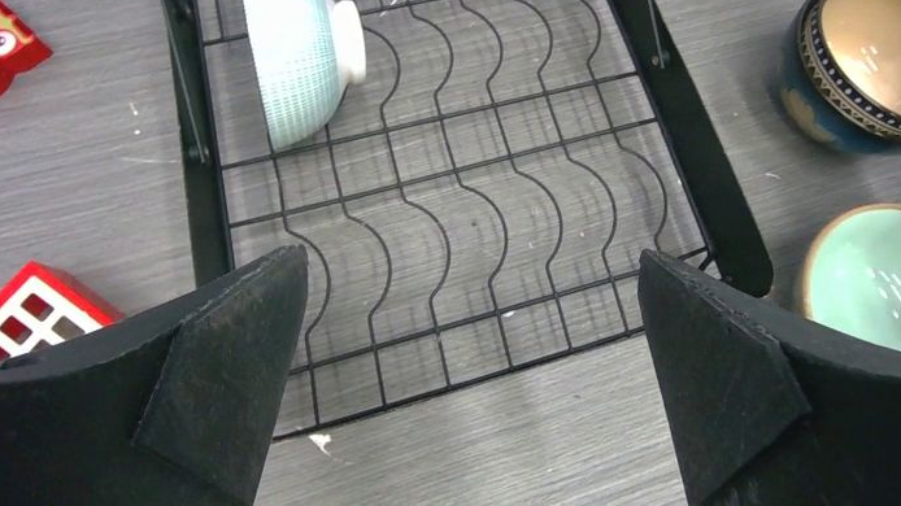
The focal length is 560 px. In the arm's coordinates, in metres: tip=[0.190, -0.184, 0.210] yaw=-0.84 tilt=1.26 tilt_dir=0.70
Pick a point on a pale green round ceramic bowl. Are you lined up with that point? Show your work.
Pale green round ceramic bowl: pixel (895, 262)
Going straight down, the gripper lands at: (440, 352)
Gap right in the image ~ 0.266 m
Gap up in the image ~ 0.049 m
Image right, in the arm's axes = (cos(yaw), sin(yaw)) = (cos(-0.84), sin(-0.84)) = (0.667, -0.745)
Image up, in the arm's axes = (-sin(yaw), cos(yaw)) = (0.745, 0.667)
Move = gap right * image right + gap up * image up = 0.266 * (0.667, -0.745) + 0.049 * (0.745, 0.667) = (0.214, -0.165) m
Goal = tip + move = (0.190, -0.184) + (0.214, -0.165) = (0.404, -0.349) m
Length of the move = sqrt(0.214**2 + (-0.165)**2) = 0.270 m
Lined up (within 0.02 m)? 0.270 >= 0.02, so no
